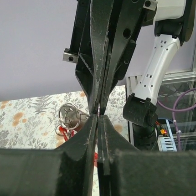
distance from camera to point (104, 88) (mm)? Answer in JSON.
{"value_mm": 151}
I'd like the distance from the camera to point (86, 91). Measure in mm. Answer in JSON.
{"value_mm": 178}
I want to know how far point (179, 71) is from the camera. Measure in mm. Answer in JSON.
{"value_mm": 767}
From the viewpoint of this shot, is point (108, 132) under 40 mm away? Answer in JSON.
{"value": false}
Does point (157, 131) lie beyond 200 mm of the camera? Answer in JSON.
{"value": true}
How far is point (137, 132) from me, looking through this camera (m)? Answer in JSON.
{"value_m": 0.537}
